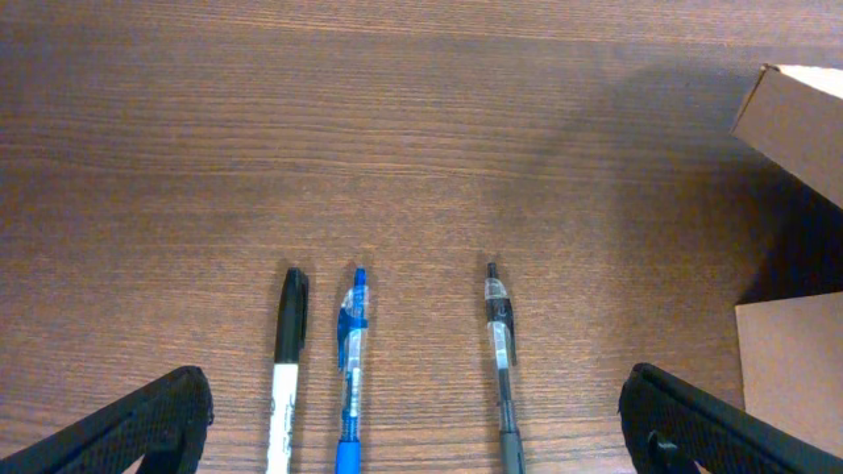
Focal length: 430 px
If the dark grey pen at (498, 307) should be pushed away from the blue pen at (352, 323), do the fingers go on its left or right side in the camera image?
left
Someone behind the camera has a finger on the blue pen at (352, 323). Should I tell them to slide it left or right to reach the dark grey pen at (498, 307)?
right
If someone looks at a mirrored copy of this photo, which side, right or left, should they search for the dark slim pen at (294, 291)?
right
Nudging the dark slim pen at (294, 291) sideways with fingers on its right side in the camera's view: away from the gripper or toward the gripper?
away from the gripper
